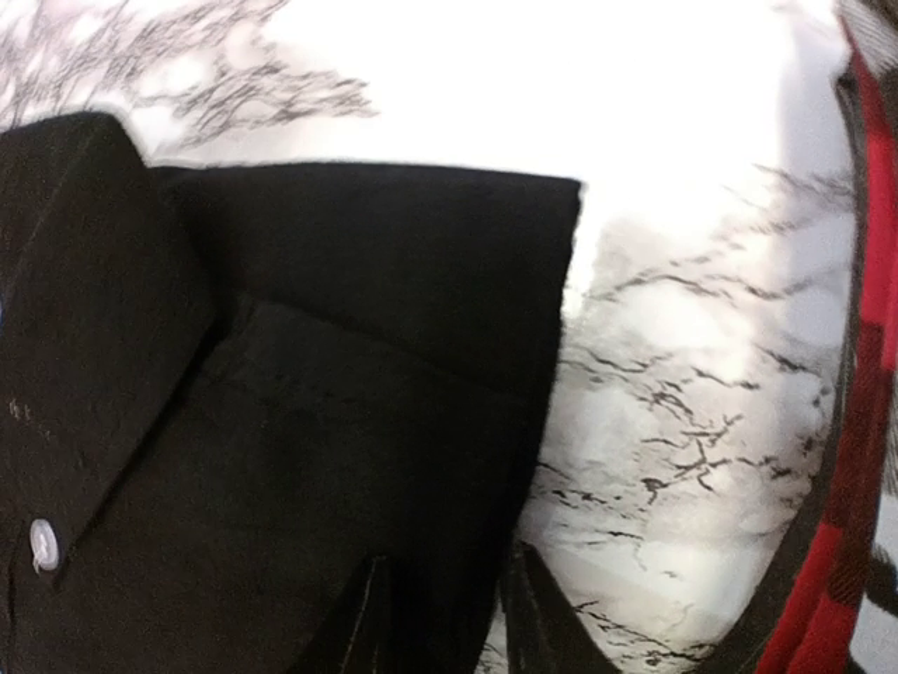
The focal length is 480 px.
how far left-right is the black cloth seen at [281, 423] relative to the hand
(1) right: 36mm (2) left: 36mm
(2) left: 36mm
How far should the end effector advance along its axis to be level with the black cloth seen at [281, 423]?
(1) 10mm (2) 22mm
(2) 22mm
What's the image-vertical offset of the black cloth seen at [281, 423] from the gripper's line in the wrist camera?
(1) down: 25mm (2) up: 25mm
(2) up: 25mm
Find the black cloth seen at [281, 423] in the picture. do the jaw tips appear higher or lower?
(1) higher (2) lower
(2) lower
